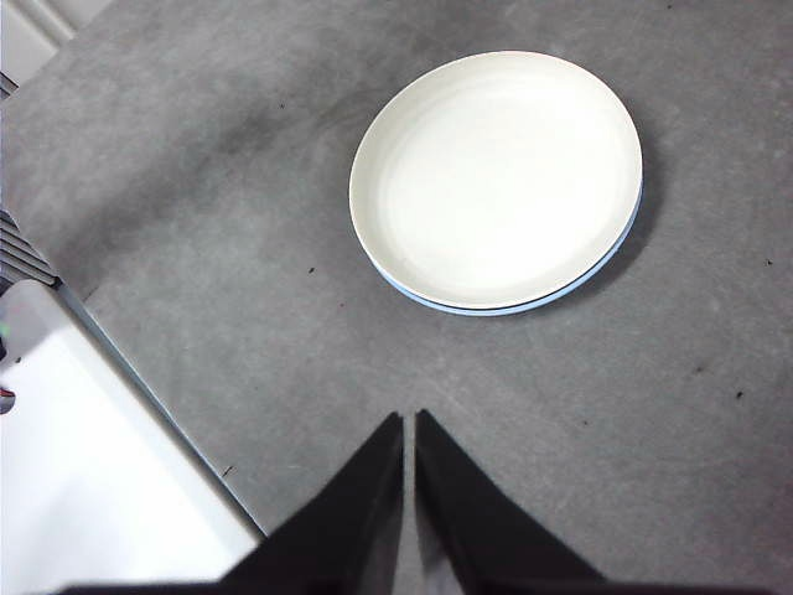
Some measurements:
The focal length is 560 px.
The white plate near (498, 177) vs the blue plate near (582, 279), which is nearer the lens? The blue plate is in front.
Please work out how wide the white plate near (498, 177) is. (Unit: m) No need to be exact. That'd be about 0.20 m.
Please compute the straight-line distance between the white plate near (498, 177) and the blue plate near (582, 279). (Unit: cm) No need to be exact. Around 11 cm, point to point.
